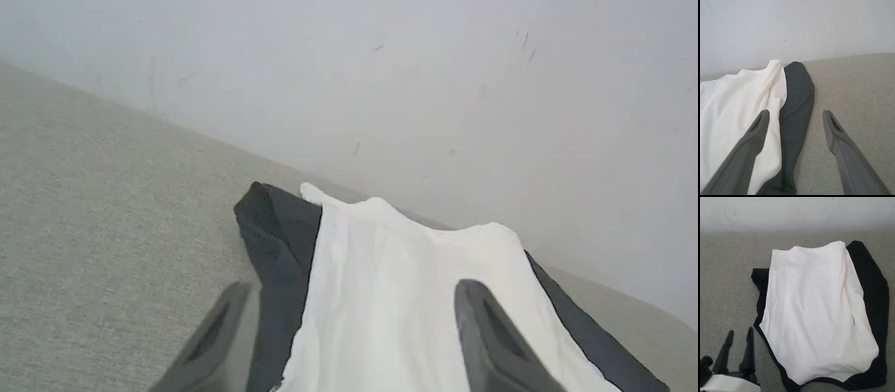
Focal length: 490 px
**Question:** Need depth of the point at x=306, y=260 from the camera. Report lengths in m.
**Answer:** 0.301 m

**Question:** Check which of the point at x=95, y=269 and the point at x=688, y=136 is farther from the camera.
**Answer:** The point at x=688, y=136

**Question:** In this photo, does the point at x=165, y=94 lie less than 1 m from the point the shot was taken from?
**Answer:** Yes

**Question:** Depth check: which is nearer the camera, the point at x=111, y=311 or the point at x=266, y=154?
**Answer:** The point at x=111, y=311

